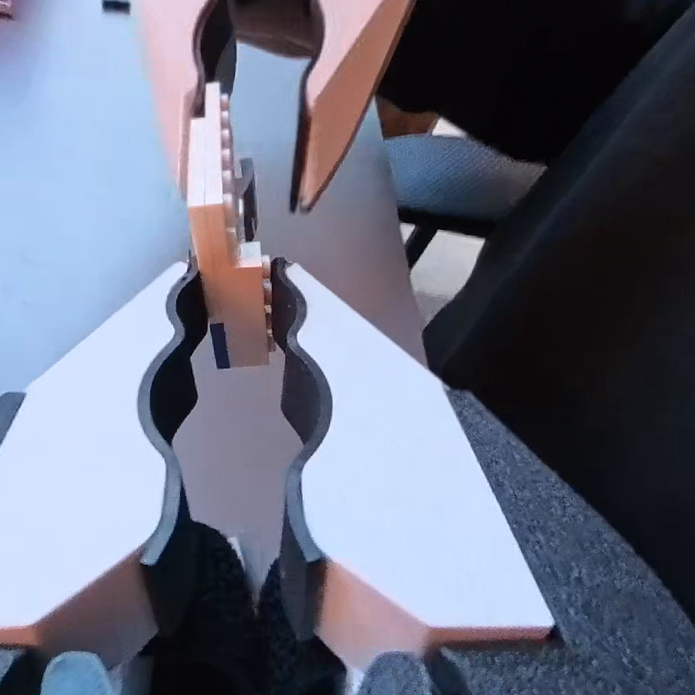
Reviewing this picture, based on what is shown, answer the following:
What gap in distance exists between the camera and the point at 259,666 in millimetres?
173

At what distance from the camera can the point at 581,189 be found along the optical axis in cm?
27.3

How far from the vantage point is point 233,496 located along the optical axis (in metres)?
0.200

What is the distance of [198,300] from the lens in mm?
122

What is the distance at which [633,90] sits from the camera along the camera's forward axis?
0.280 m

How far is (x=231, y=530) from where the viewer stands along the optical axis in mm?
194

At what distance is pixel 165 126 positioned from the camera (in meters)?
0.146
